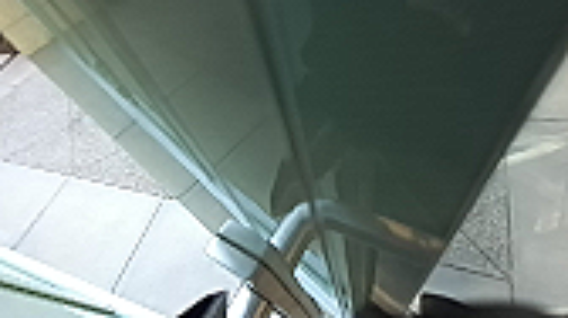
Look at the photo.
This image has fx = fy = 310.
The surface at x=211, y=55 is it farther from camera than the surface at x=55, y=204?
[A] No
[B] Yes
A
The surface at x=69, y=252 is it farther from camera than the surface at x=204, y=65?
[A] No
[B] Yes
B
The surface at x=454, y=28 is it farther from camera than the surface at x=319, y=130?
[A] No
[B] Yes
A
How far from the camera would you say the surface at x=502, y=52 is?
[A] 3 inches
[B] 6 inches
A
